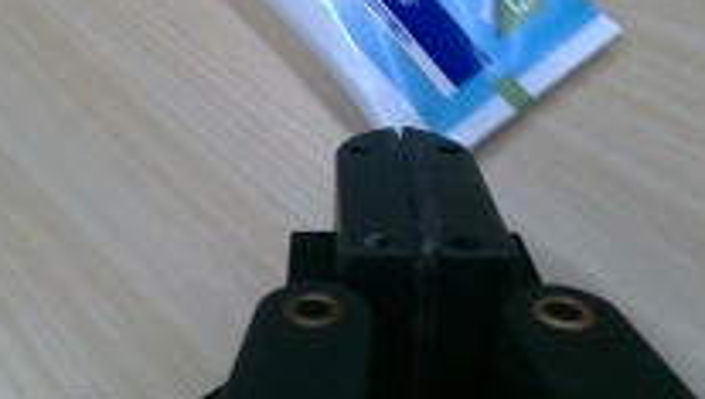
Pixel (x=352, y=8) has a depth from the camera of 16 cm.
The range from the camera to pixel (x=618, y=213) is 15 cm.
Of pixel (x=229, y=100) and pixel (x=267, y=359), the lower depth value goes to pixel (x=267, y=359).
